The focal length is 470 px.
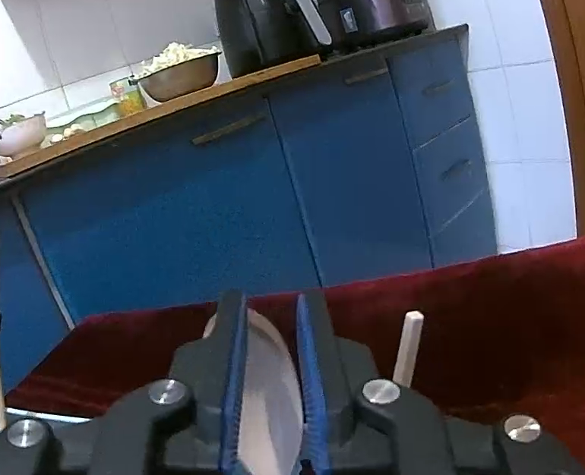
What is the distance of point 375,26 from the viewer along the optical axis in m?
1.156

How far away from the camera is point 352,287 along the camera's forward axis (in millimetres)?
425

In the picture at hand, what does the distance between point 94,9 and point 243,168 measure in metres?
0.684

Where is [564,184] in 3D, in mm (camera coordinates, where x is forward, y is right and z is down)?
(1227, 820, -139)

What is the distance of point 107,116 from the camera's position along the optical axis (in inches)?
39.12

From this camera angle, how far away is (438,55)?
3.830ft

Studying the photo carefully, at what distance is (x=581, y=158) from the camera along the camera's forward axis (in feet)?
3.721

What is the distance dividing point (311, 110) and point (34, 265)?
0.579 m

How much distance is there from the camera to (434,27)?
1.273 meters

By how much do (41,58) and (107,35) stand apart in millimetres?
192

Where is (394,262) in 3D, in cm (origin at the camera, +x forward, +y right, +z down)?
(110.0, 24.4, 6.4)

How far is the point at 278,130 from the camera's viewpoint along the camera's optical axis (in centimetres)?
83.6

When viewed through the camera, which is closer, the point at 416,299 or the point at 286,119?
the point at 416,299

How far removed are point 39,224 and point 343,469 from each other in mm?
627

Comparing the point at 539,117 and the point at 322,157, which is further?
the point at 539,117

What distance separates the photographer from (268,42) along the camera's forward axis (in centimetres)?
103.1

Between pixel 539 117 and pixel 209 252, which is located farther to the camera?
pixel 539 117

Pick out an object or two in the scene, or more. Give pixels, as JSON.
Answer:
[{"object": "white spoon", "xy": [267, 388]}]
